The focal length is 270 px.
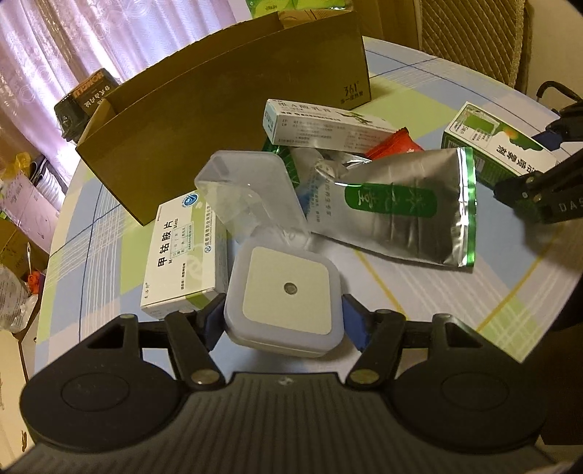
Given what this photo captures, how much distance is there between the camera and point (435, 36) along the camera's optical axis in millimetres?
757

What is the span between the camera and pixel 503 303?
0.155 meters

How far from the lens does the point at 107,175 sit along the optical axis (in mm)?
261

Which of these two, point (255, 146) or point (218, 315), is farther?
point (255, 146)

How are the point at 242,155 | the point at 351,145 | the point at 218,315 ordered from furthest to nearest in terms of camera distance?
the point at 351,145, the point at 242,155, the point at 218,315

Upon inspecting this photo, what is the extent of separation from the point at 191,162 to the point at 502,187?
0.337 m

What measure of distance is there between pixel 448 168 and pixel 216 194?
0.180 metres

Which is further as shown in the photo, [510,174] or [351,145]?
[351,145]

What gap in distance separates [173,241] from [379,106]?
1.117ft

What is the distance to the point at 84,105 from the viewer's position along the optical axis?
489mm

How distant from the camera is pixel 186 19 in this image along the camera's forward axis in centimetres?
110.2

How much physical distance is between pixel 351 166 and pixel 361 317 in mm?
172

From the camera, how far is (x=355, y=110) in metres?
0.359

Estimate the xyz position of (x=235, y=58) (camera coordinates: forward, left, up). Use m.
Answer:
(0.246, 0.055, 0.188)

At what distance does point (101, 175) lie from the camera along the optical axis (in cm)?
25.8

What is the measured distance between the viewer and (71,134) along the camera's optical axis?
0.501 m

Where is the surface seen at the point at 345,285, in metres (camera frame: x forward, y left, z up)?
(0.208, -0.047, -0.042)
